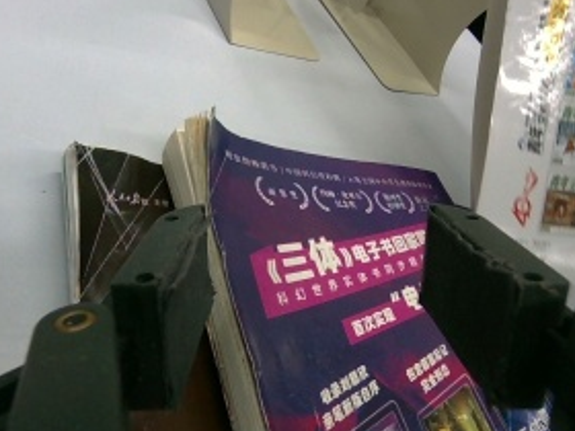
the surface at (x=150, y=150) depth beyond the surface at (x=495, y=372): 12.3 centimetres
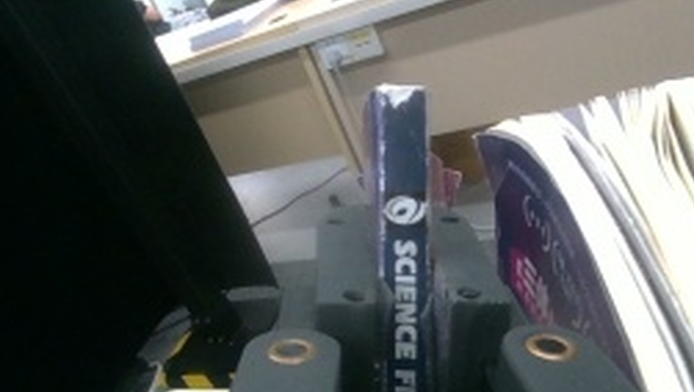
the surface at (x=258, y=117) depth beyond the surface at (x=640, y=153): 157.9 centimetres
